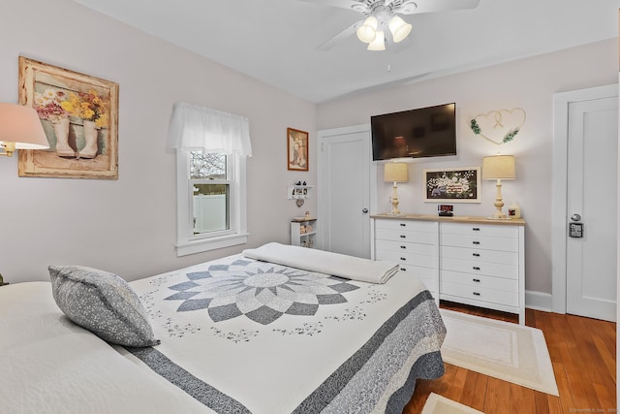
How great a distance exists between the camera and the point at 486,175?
3066 mm

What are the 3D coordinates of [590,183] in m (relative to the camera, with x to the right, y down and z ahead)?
(2.66, -0.22, 2.85)

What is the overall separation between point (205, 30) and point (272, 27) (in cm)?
56

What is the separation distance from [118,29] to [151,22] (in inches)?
9.8

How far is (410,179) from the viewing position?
12.4 ft

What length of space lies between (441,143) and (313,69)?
65.7 inches

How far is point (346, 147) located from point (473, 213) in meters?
1.86

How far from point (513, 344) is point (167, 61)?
3775 millimetres

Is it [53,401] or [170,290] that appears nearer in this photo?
[53,401]

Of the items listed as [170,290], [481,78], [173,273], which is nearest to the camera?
[170,290]

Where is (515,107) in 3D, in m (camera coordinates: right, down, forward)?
(2.17, -1.05, 3.17)

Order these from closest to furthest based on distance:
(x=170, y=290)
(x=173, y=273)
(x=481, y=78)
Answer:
(x=170, y=290) → (x=173, y=273) → (x=481, y=78)

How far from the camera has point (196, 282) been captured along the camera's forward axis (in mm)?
1979

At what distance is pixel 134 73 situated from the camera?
2432 mm

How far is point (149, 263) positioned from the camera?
2555 mm

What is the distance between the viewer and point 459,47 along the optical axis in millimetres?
2830

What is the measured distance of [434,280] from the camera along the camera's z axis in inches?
127

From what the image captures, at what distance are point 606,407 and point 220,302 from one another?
2.25m

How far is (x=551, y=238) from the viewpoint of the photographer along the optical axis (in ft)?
9.95

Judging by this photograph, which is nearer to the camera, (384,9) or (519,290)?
(384,9)

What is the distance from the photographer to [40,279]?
6.52 feet

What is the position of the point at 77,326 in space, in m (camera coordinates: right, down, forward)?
(-0.83, 0.43, 1.07)

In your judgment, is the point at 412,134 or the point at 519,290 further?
the point at 412,134
